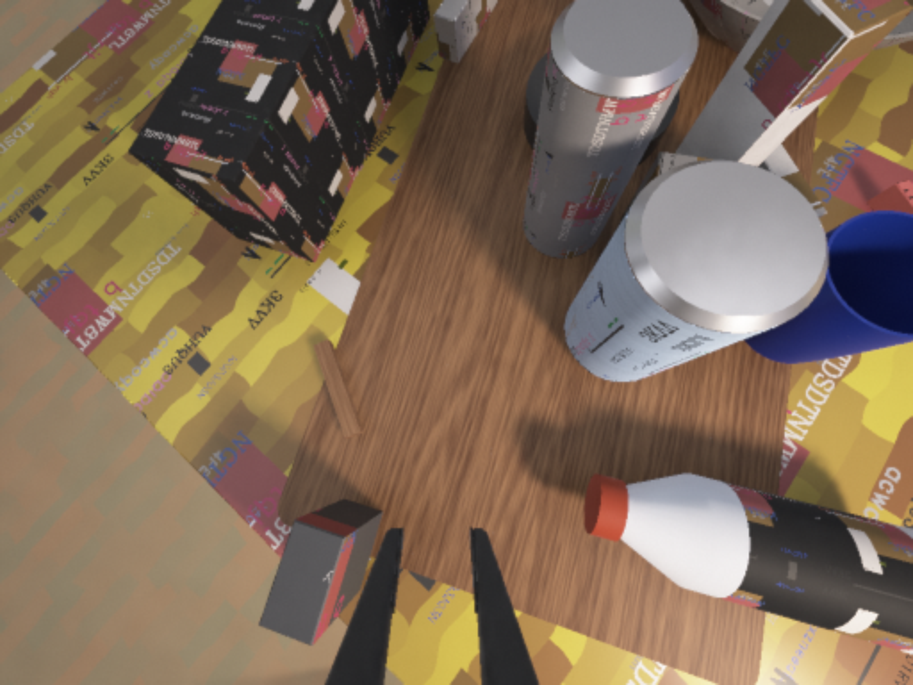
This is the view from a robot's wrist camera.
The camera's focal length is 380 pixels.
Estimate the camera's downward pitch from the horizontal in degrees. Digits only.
75
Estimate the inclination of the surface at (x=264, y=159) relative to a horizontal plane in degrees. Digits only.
90
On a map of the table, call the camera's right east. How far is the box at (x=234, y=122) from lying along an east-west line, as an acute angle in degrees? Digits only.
70
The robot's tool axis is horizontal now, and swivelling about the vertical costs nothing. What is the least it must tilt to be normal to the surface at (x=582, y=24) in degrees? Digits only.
90
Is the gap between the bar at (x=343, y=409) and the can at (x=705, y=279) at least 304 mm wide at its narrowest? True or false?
false
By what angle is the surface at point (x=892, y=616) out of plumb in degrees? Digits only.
67
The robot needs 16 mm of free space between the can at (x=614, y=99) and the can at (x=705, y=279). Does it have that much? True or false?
true
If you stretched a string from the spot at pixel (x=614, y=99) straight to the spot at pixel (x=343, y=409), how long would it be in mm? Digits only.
211
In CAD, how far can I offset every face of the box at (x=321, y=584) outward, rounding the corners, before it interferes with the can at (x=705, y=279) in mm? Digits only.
151
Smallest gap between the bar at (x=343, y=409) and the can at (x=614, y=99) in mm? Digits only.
152
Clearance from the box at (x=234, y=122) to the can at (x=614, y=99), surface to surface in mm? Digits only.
133
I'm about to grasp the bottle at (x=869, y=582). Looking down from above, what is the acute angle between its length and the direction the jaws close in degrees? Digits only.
13
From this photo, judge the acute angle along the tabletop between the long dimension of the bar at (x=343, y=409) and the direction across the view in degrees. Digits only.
66
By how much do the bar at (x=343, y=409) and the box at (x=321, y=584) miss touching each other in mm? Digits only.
36
